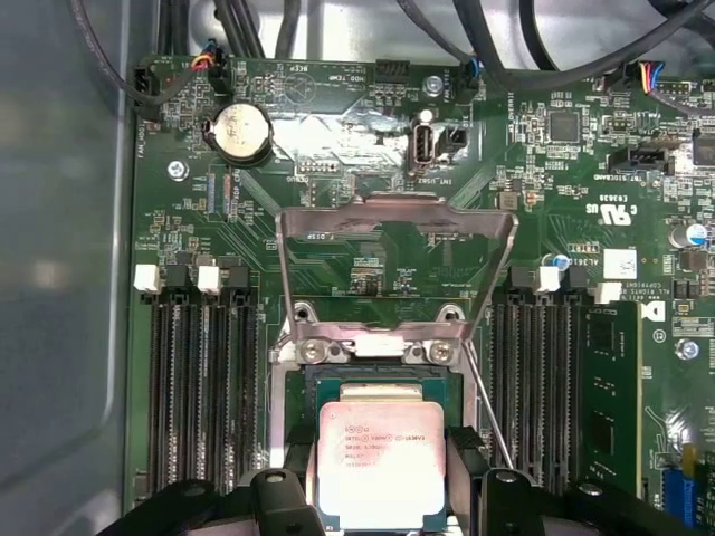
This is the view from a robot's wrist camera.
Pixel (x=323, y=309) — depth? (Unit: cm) It's about 16.5 cm away.
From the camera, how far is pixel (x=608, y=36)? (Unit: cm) 18.9 cm or so.
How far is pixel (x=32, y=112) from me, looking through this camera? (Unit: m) The depth is 0.114 m.
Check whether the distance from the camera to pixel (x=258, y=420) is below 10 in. yes
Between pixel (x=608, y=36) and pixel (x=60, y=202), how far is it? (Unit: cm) 22.0 cm
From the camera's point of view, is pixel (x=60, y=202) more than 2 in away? yes
